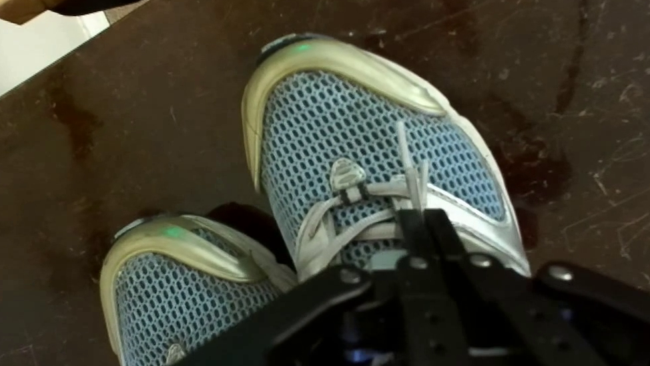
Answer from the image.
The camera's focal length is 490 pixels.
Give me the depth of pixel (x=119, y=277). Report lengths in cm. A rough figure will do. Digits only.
23
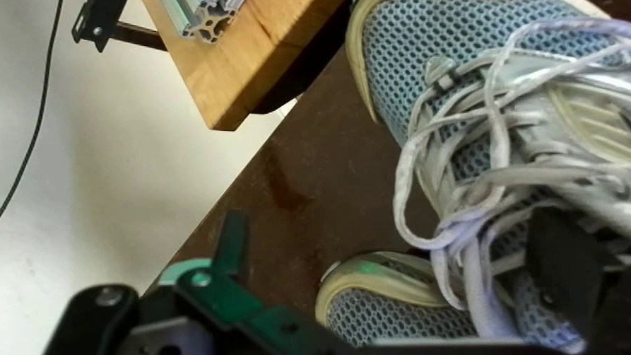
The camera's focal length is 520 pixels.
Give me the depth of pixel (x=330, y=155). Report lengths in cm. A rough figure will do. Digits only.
35
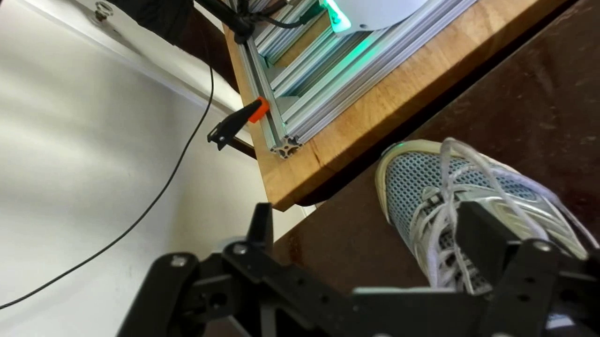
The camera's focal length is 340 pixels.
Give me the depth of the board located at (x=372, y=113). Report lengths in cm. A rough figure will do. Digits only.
43
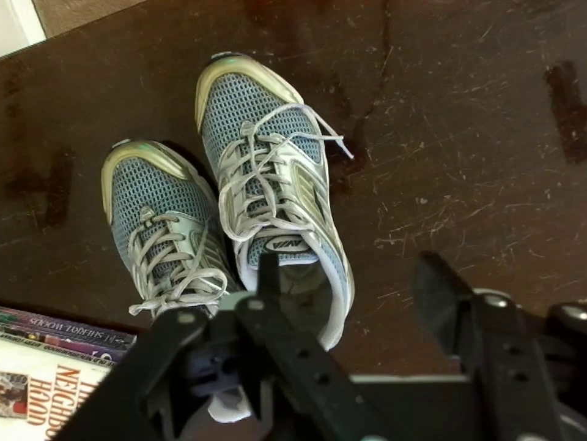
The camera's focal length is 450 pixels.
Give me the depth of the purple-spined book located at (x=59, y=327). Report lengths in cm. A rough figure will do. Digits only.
45
